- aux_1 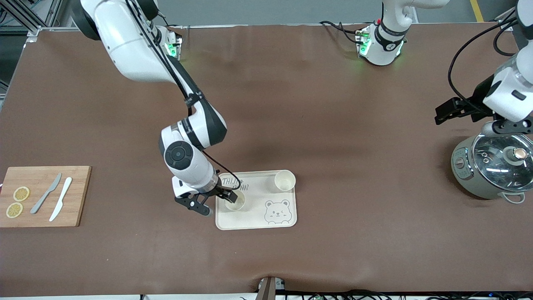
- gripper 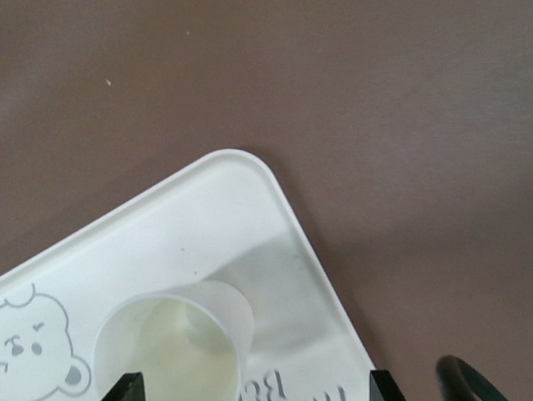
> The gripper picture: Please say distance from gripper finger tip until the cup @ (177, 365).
The fingertips are 9.5 cm from the cup @ (177, 365).
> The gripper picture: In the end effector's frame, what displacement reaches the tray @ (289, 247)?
It needs 1.7 cm right, 4.3 cm up and 9.5 cm forward.
